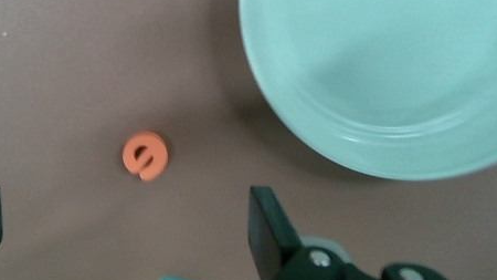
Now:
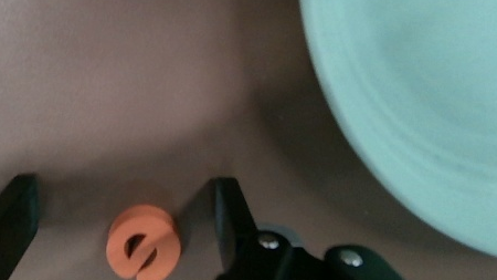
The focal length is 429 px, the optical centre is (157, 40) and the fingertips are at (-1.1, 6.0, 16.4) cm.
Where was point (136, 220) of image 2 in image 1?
[142, 137]
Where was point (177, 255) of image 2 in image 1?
[165, 160]
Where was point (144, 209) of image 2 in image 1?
[147, 133]
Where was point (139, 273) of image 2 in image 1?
[141, 171]
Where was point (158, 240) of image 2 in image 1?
[154, 151]
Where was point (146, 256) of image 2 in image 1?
[146, 159]
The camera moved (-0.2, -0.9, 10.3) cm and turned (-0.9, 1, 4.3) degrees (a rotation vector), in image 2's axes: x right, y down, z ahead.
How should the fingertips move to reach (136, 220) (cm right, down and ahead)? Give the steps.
Same point in image 1: (142, 137)
Lens distortion: small
Without the rotation = (142, 137) rotated by (0.9, -1, -4.3) degrees = (142, 131)
Disparity in y = 131 - 220 = -89 px
Pixels from centre = 131 - 40 = 91 px
Depth = (focal length * move down - pixels from centre * move ahead) / disparity = (429 * (-0.9) - 91 * 10.3) / (-89) = (-386.1 - 937.3) / (-89) = -1323.4 / (-89) = 14.9 cm
Right of the camera = (x - centre x) * depth / focal length = (136 - 157) * 14.9 / 429 = -0.7 cm
Down from the camera = (y - centre y) * depth / focal length = (220 - 40) * 14.9 / 429 = 6.3 cm
From the fingertips = (right, down, depth) - fingertips = (-0.7, 6.3, 14.9) - (-1.1, 6.0, 16.4) = (0.4, 0.3, -1.5) cm
Between the fingers? yes
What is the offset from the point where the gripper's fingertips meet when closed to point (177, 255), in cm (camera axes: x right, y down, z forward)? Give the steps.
Same point in image 1: (165, 160)
Lens distortion: small
Without the rotation = (165, 160) rotated by (0.9, -1, -4.3) degrees = (166, 152)
Disparity in y = 152 - 255 = -103 px
Pixels from centre = 152 - 40 = 112 px
Depth = (focal length * move down - pixels from centre * move ahead) / disparity = (429 * (-0.9) - 112 * 10.3) / (-103) = (-386.1 - 1153.6) / (-103) = -1539.7 / (-103) = 14.9 cm
Right of the camera = (x - centre x) * depth / focal length = (177 - 157) * 14.9 / 429 = 0.7 cm
Down from the camera = (y - centre y) * depth / focal length = (255 - 40) * 14.9 / 429 = 7.5 cm
From the fingertips = (right, down, depth) - fingertips = (0.7, 7.5, 14.9) - (-1.1, 6.0, 16.4) = (1.8, 1.5, -1.5) cm
Between the fingers? maybe
